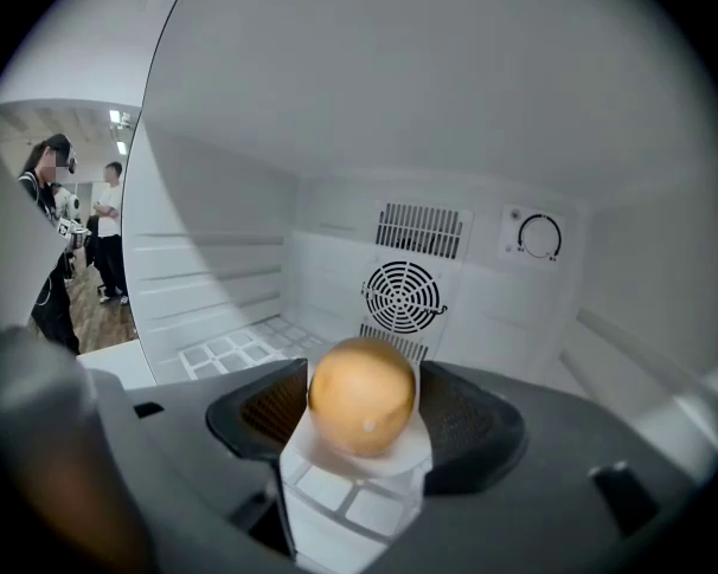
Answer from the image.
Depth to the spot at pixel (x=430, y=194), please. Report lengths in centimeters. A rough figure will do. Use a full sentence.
From where the picture was taken, the spot at pixel (x=430, y=194) is about 17 centimeters away.
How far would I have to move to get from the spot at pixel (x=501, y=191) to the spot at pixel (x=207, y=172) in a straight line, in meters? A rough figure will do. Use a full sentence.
The spot at pixel (x=501, y=191) and the spot at pixel (x=207, y=172) are 0.29 meters apart.
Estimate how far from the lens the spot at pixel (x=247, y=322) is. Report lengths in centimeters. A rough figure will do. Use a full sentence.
Along the camera's viewing axis, the spot at pixel (x=247, y=322) is 23 centimeters out.
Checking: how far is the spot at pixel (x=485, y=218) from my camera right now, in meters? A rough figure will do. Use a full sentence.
The estimated depth of the spot at pixel (x=485, y=218) from the camera is 0.15 meters.
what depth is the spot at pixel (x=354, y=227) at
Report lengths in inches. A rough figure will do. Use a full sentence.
The z-distance from the camera to the spot at pixel (x=354, y=227) is 8 inches.
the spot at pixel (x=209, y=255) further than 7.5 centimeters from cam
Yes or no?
Yes.
